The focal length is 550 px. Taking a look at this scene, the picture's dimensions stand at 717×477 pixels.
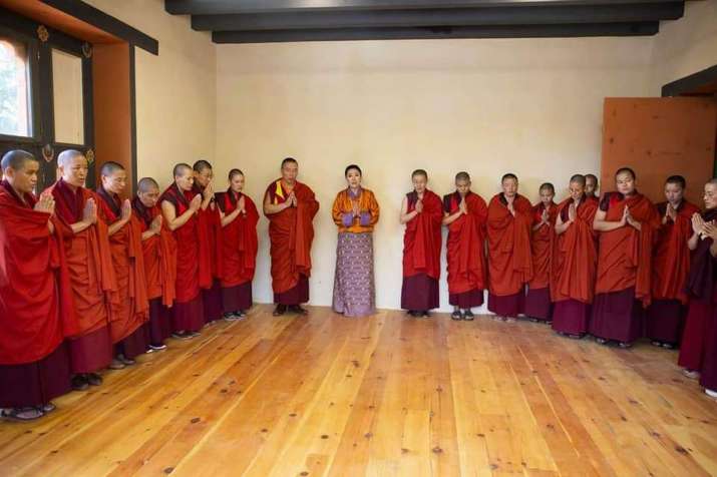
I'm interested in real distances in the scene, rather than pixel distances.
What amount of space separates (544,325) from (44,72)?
4850mm

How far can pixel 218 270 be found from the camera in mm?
5273

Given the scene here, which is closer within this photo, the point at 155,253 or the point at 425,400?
the point at 425,400

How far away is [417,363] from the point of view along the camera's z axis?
14.0 ft

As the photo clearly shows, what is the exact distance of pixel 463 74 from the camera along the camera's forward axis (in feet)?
19.6

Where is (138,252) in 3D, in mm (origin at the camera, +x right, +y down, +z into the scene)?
(-1609, 99, 4039)

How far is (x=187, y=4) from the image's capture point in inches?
198

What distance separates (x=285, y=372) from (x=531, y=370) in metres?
1.83

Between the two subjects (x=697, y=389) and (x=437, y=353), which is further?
(x=437, y=353)

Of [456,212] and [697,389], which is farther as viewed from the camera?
[456,212]

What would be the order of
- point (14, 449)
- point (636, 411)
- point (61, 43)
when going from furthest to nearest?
point (61, 43)
point (636, 411)
point (14, 449)

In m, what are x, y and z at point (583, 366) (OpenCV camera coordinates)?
(1.73, 0.98, 4.24)

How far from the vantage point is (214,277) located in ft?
17.4

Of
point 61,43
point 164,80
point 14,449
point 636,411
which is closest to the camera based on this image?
point 14,449

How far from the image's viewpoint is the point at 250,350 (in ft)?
14.8

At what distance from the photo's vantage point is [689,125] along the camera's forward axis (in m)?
5.12

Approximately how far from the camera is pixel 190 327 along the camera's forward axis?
4789 mm

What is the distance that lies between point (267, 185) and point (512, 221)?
276 cm

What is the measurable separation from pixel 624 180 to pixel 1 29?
4808 millimetres

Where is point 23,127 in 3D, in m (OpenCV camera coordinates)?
(-2.33, -0.77, 3.83)

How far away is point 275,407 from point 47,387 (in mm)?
1348

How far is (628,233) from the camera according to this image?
15.3ft

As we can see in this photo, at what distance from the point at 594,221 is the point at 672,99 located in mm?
1436
